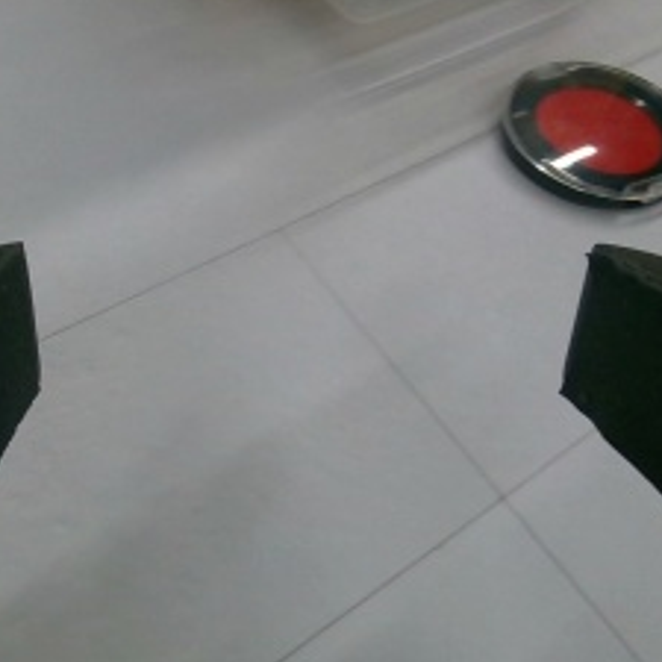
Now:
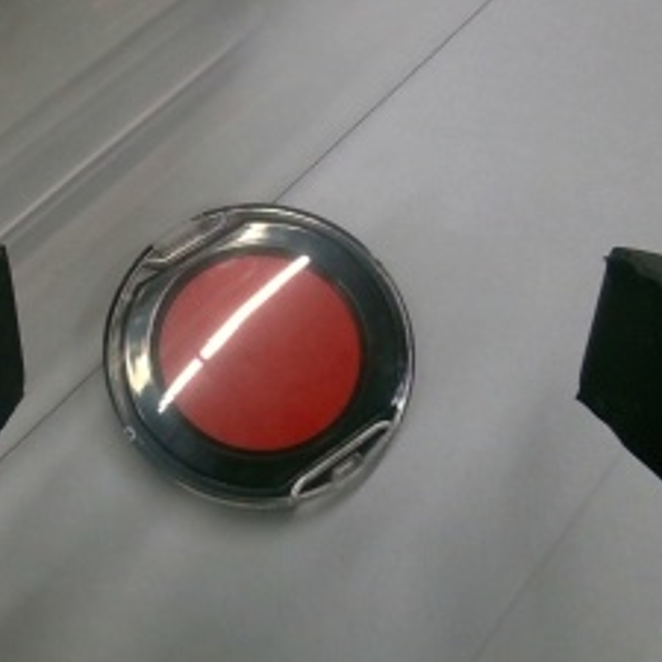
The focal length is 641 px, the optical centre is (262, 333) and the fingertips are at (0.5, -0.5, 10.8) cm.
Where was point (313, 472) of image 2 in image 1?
[638, 182]
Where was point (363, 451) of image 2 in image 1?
out of view
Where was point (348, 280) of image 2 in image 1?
[652, 107]
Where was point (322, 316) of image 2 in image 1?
[635, 120]
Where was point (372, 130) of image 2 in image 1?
[658, 59]
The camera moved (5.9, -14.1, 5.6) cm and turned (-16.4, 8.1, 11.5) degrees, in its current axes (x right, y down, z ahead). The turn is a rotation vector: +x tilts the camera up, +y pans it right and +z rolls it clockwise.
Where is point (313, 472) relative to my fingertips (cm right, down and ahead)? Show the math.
Same point in image 1: (638, 182)
Lens distortion: small
Corrected for the turn = (638, 182) rotated by (16.4, -8.1, -11.5) degrees = (507, -83)
Parallax in y = -83 − 472 = -555 px
Pixels from centre = -83 − 333 = -416 px
Depth = (focal length × move down − pixels from centre × move ahead) / parallax = (641 × (-14.1) − (-416) × 5.6) / (-555) = (-9038.1 − (-2329.6)) / (-555) = -6708.5 / (-555) = 12.1 cm
Right of the camera = (x − centre x) × depth / focal length = (313 − 262) × 12.1 / 641 = 1.0 cm
Down from the camera = (y − centre y) × depth / focal length = (472 − 333) × 12.1 / 641 = 2.6 cm
Offset = (right, down, depth) − fingertips = (1.0, 2.6, 12.1) − (0.5, -0.5, 10.8) = (0.5, 3.1, 1.3) cm
Between the fingers? no
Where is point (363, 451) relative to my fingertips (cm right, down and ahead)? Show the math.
Same point in image 1: out of view, so can't triangulate
Depth by eye ≈ 12.3 cm
Right of the camera = (x − centre x) × depth / focal length = (363 − 262) × 12.3 / 641 = 1.9 cm
Down from the camera = (y − centre y) × depth / focal length = (451 − 333) × 12.3 / 641 = 2.3 cm
Offset = (right, down, depth) − fingertips = (1.9, 2.3, 12.3) − (0.5, -0.5, 10.8) = (1.4, 2.8, 1.5) cm
Between the fingers? no
